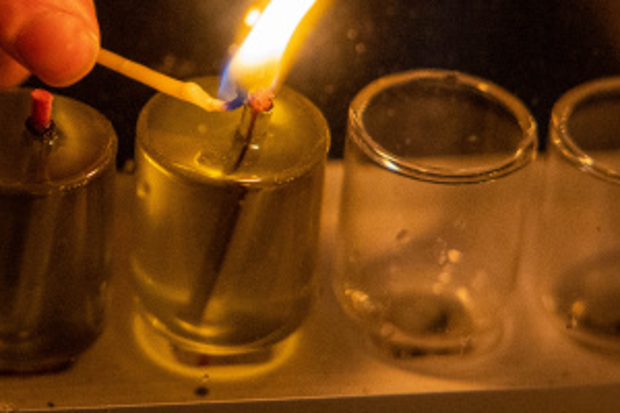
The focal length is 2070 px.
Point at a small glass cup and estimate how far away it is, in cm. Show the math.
Position in the image: (432, 211)
Edge pixels: (422, 356), (443, 71)
Size in pixels = sqrt((443 - 422)^2 + (356 - 71)^2) = 286 px
Actual size: about 4.7 cm
Depth = focal length * actual size / size in pixels = 2070 * 4.7 / 286 = 34.0 cm
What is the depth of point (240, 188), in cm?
30.4
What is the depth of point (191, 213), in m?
0.308
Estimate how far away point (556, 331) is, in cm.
33.2
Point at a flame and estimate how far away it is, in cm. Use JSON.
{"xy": [267, 44], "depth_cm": 30.2}
